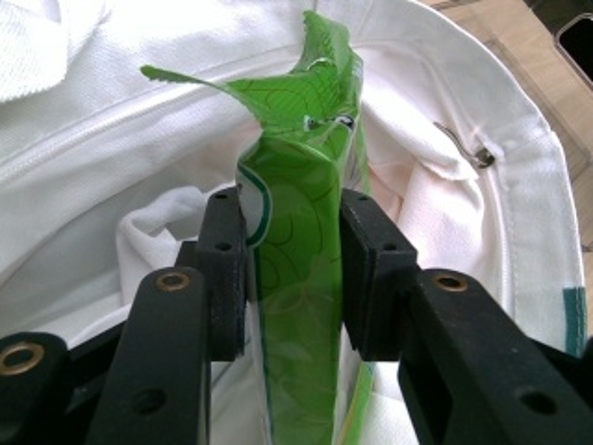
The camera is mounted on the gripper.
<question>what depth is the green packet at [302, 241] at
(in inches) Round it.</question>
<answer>Maybe 3 inches.</answer>
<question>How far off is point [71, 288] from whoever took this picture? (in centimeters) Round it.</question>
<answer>Depth: 16 centimeters.</answer>
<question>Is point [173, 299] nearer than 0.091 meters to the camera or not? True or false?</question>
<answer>true</answer>
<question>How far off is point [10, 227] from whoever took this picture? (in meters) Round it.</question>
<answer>About 0.12 meters from the camera.</answer>
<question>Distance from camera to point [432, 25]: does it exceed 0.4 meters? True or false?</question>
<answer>false</answer>
